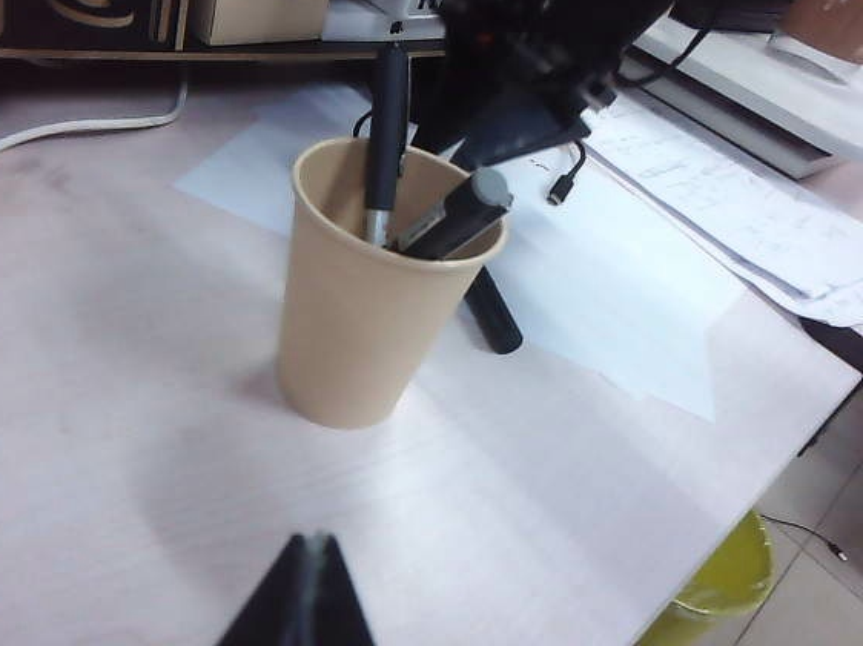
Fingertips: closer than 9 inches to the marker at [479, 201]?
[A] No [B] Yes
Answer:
[B] Yes
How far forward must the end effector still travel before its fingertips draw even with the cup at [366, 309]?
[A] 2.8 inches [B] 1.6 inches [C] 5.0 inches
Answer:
[C] 5.0 inches
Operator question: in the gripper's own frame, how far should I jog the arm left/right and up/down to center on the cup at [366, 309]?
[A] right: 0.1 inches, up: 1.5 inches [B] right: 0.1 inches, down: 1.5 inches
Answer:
[B] right: 0.1 inches, down: 1.5 inches
